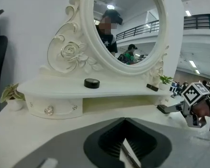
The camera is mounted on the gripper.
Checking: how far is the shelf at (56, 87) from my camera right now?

18.5 cm from the camera.

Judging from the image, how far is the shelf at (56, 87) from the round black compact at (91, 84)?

The distance is about 9.8 cm.

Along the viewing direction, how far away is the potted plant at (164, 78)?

34.9 cm, roughly.

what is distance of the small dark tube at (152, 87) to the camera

32.8 cm, roughly.

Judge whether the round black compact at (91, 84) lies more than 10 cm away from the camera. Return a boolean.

true

